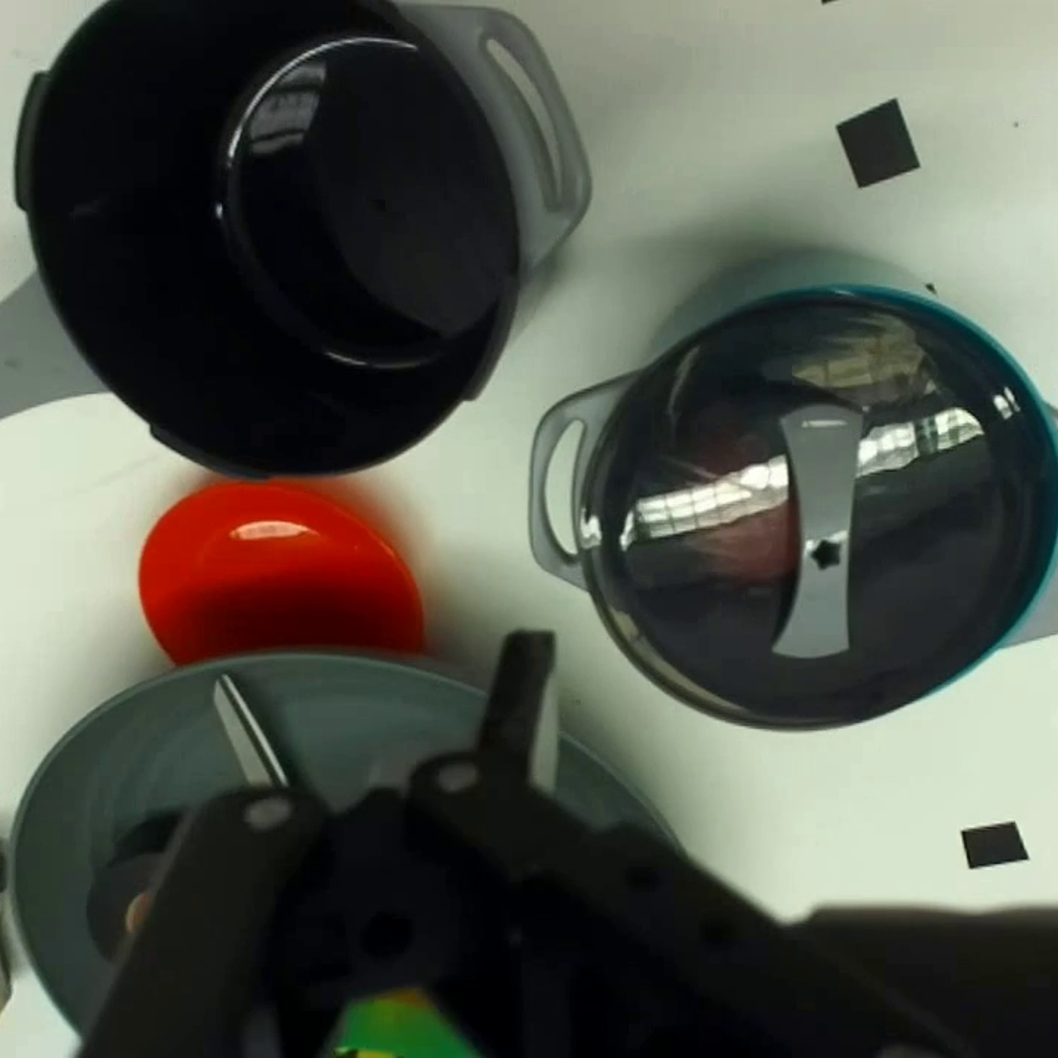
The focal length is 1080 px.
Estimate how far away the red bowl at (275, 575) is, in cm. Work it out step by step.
Actual size ≈ 8.9 cm
Opposite edges: (136, 576), (407, 564)
Apparent size = √((407 - 136)² + (576 - 564)²) = 271 px
Depth = focal length · actual size / apparent size = 1080 · 8.9 / 271 = 35.5 cm
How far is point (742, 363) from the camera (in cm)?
23.6
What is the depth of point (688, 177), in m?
0.307
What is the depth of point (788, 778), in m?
0.385
